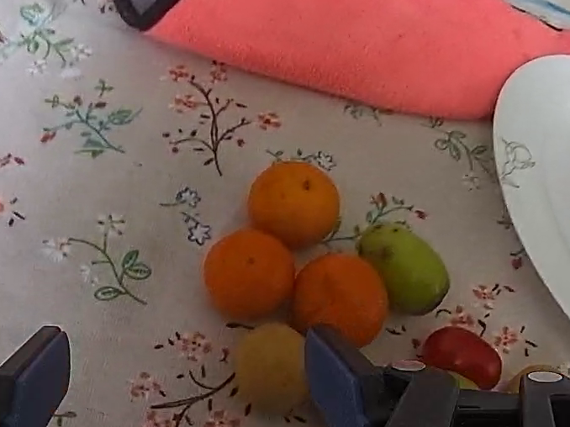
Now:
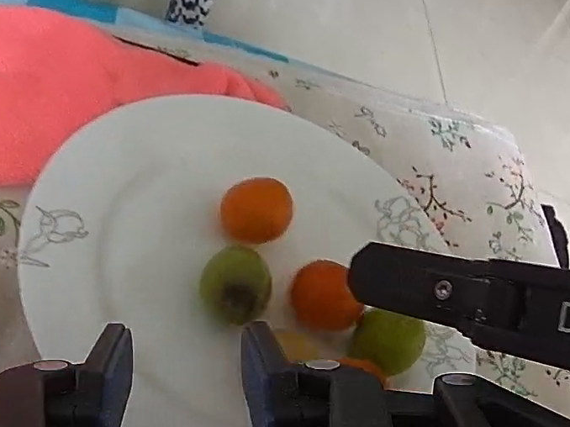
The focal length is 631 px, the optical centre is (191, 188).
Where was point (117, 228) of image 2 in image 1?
[548, 162]
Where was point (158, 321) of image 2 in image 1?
out of view
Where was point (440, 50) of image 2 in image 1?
out of view
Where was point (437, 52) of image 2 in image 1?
out of view
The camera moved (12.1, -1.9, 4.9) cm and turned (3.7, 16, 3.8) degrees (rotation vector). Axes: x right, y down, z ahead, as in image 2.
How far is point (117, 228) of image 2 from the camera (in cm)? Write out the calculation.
Match in image 1: (548, 162)
Lens distortion: too large to triangulate
Estimated depth ≈ 25.6 cm
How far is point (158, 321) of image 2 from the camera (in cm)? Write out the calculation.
Match in image 1: out of view, so can't triangulate
Estimated depth ≈ 23.7 cm
